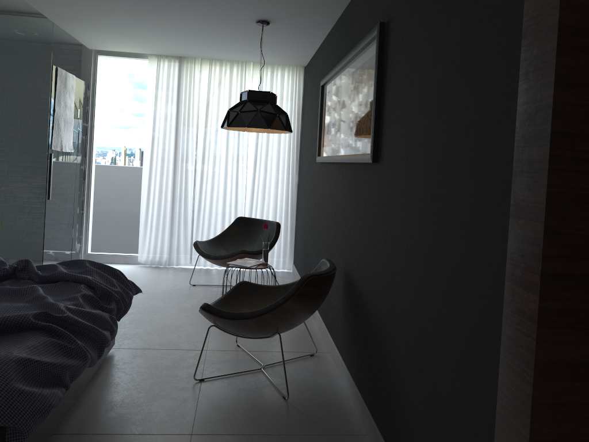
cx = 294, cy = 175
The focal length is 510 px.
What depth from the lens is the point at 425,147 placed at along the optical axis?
1960 millimetres

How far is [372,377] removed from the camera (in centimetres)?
250

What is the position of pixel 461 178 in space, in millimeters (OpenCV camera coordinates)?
(534, 8, 1629)

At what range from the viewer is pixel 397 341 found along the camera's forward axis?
216cm

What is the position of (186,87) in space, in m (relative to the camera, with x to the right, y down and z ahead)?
(-1.28, -1.05, 6.01)

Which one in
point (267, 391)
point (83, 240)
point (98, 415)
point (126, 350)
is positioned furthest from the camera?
point (83, 240)

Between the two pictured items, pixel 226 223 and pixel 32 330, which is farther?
pixel 226 223

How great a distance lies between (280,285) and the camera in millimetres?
3548

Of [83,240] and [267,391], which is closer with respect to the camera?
[267,391]

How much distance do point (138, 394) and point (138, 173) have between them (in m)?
3.69

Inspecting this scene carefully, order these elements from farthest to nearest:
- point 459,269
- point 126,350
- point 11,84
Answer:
point 11,84 → point 126,350 → point 459,269

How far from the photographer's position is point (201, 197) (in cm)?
604

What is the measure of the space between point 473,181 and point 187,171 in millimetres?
4822

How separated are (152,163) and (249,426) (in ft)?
13.1

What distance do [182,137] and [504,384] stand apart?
5447 millimetres

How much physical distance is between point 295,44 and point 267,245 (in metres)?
2.03

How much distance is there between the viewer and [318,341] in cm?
378

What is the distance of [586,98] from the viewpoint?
822mm

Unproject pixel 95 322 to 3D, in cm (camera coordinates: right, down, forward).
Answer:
(-99, 73, 252)

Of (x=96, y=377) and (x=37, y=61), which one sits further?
(x=37, y=61)

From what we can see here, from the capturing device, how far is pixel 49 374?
6.69ft

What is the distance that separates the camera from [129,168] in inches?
240

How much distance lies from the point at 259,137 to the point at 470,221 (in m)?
4.71
